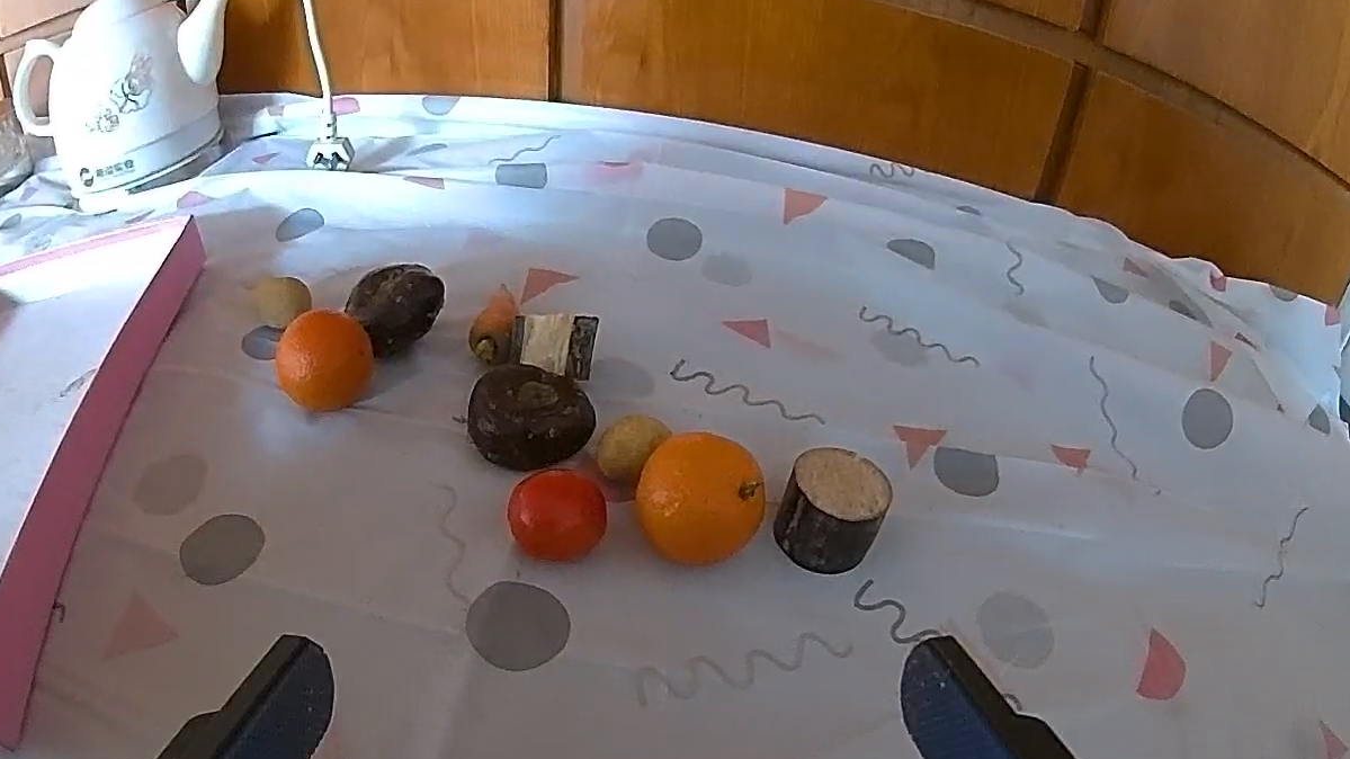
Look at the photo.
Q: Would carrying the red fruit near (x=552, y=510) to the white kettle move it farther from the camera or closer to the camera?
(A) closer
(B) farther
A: (B)
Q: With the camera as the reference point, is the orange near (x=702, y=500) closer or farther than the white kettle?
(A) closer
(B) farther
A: (A)
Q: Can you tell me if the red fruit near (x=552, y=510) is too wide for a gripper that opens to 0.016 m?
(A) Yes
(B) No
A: (A)
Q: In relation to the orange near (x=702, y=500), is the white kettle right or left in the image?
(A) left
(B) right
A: (A)
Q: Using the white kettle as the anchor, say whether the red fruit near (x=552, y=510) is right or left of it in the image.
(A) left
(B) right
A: (B)
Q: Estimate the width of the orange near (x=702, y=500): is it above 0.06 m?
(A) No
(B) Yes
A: (A)
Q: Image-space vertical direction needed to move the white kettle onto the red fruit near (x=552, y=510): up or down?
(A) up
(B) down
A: (B)
